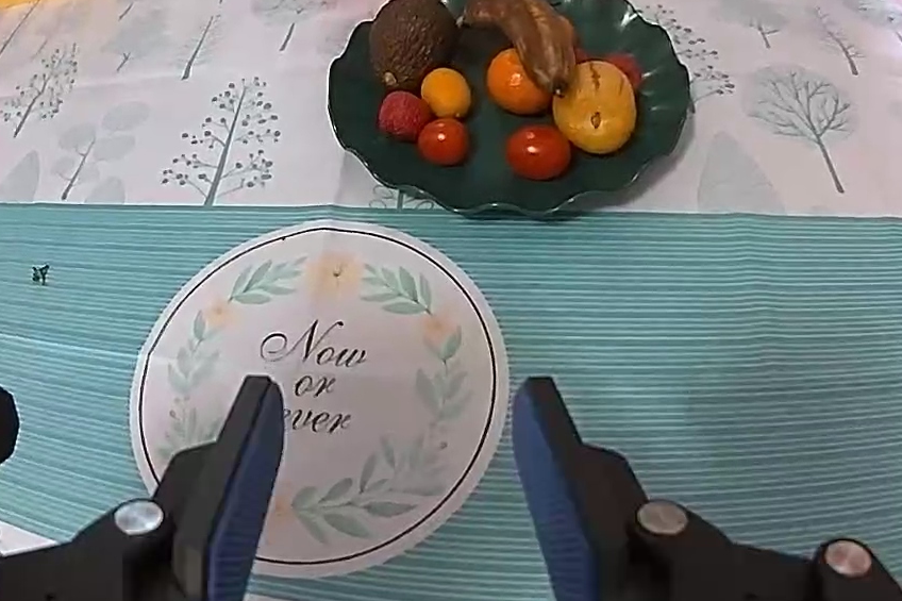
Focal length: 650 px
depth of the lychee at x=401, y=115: 40.2 cm
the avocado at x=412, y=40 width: 6.7 cm
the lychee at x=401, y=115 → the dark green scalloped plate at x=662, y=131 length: 16.2 cm
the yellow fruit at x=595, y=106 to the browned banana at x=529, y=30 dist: 5.9 cm
